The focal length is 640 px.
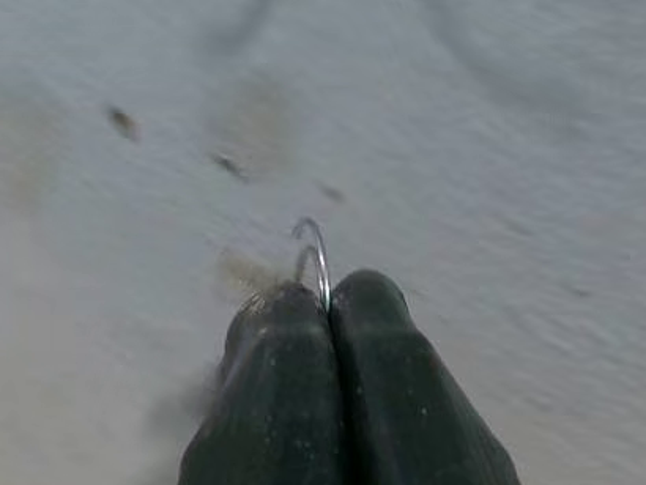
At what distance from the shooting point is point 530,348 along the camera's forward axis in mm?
155

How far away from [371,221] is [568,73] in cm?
5.4

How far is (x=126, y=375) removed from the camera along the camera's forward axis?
0.23 m

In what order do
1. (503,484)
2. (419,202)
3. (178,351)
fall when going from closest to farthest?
(503,484), (419,202), (178,351)

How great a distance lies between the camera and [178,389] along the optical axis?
224 mm

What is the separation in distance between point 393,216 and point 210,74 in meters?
0.06

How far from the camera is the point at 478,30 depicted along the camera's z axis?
13.3cm

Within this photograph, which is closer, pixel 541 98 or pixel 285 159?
pixel 541 98

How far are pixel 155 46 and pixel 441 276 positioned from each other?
0.311 feet

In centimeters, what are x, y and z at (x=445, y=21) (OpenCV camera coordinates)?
(2.4, -4.5, 13.5)

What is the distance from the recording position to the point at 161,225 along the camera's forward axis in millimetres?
195

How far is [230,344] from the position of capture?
8.8 cm

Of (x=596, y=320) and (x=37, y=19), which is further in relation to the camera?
(x=37, y=19)

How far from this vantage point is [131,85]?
0.18m

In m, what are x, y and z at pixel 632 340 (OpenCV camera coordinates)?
(0.067, 0.022, 0.143)

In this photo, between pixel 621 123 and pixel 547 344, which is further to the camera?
pixel 547 344

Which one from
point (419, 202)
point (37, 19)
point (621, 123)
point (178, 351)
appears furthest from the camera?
point (178, 351)

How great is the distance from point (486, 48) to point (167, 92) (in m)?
0.08

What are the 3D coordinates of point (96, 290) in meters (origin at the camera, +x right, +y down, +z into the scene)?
(-0.081, 0.017, 0.222)

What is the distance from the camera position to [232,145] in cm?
17.0

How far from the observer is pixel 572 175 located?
0.14 metres

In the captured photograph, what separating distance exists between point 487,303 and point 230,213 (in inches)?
2.88

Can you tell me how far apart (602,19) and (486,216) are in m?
0.04
